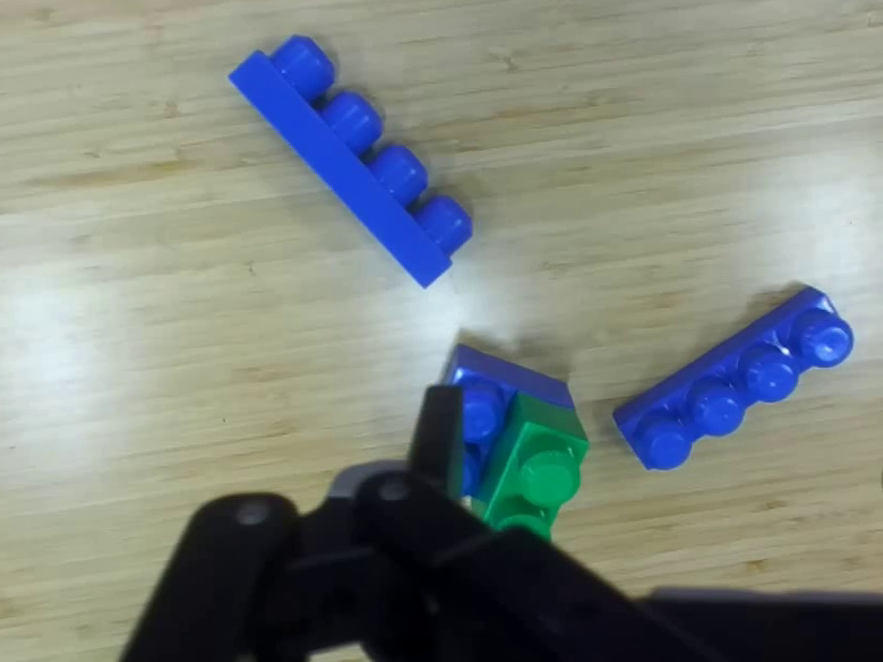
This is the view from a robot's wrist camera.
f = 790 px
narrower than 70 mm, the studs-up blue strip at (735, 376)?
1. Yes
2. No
1
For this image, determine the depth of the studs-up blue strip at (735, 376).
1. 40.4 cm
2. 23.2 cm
1
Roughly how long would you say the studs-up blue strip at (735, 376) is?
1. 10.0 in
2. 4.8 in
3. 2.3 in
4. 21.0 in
2
